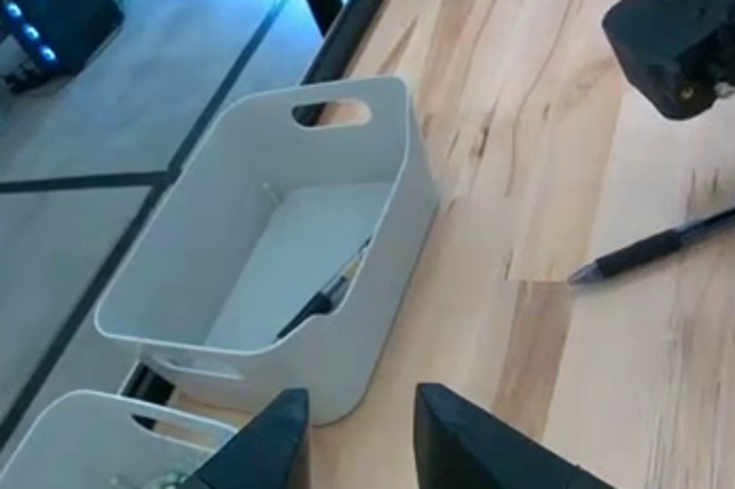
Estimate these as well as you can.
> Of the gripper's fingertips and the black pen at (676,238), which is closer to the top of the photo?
The black pen at (676,238) is closer to the top edge than the gripper's fingertips.
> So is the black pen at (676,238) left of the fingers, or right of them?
The black pen at (676,238)? right.
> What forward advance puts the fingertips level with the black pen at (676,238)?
23.0 cm or so.
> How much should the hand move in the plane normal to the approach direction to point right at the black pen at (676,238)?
You'd move 17.7 cm right and 3.2 cm down.
